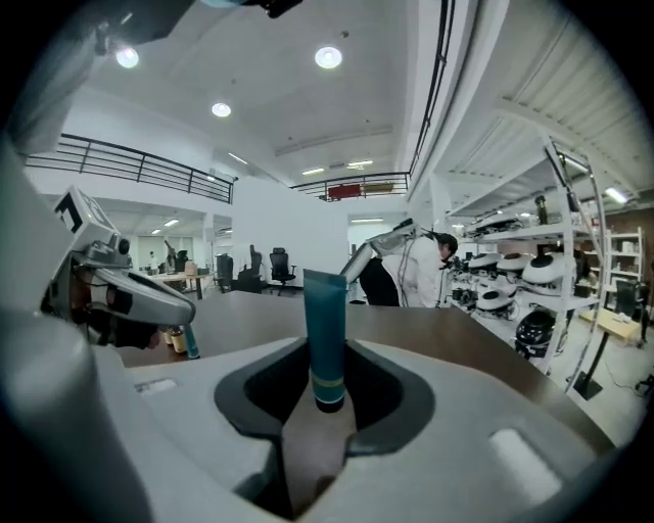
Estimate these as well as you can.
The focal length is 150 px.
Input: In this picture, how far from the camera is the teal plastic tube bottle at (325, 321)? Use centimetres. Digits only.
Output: 8.6
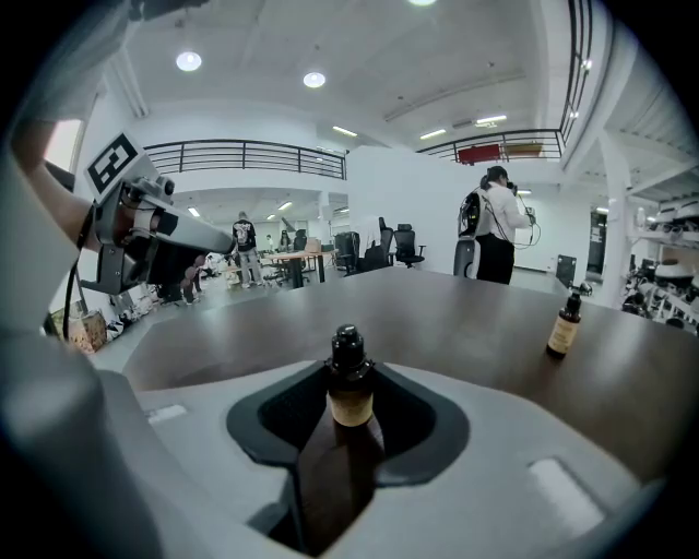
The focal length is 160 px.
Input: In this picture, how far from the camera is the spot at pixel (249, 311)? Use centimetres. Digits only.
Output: 29.6
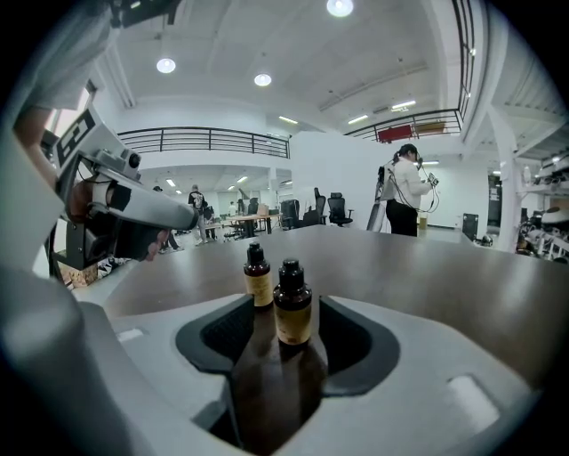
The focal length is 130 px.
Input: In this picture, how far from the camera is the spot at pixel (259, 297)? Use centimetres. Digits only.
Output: 14.3
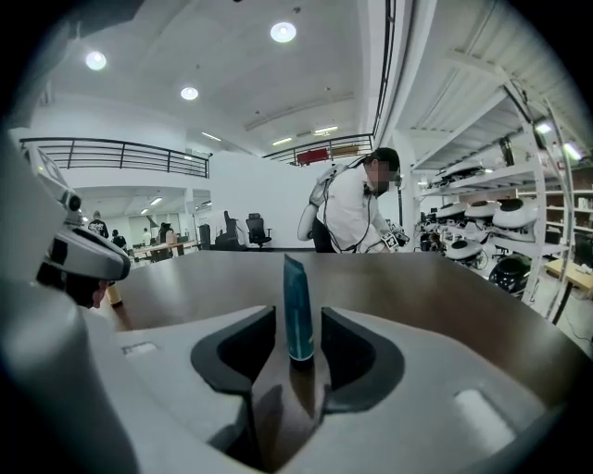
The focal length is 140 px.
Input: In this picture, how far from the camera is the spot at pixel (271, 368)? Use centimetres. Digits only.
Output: 10.6
